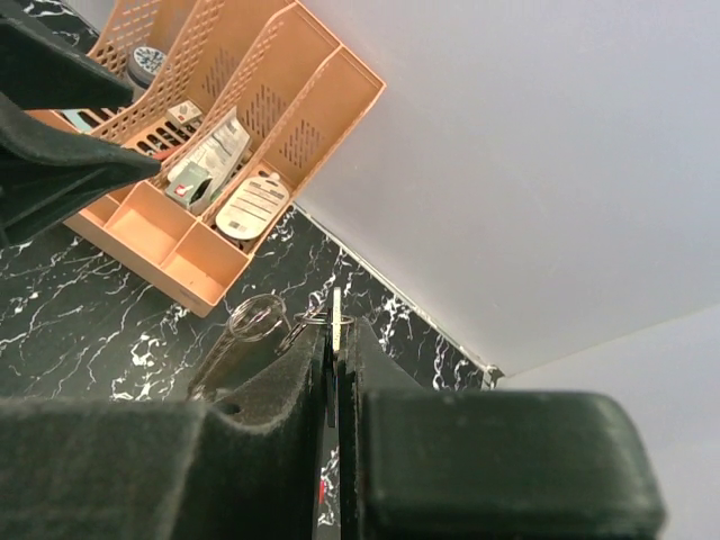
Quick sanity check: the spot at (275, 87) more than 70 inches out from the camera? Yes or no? No.
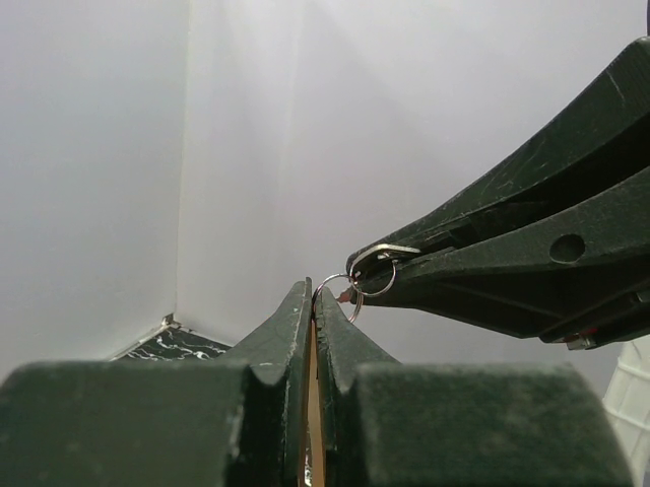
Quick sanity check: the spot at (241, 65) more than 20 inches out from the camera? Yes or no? Yes.
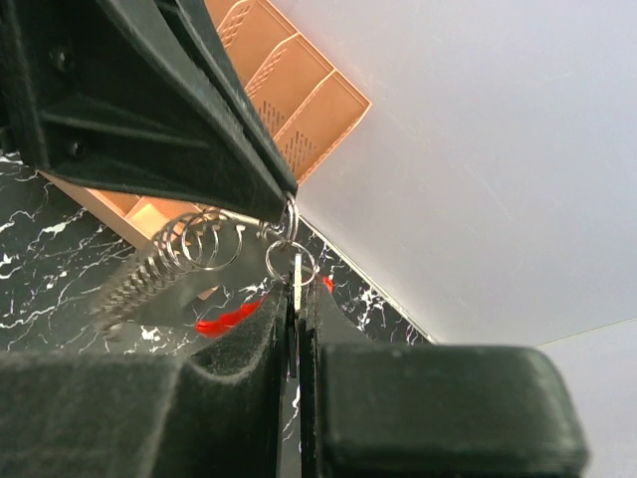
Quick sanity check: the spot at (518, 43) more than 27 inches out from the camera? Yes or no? No.
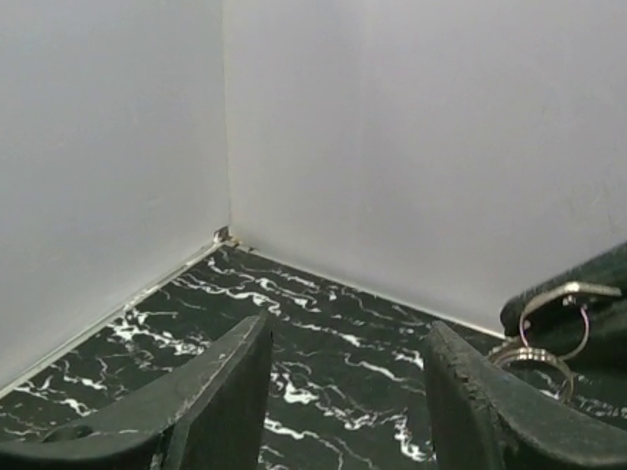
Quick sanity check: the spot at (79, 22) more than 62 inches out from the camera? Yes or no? No.
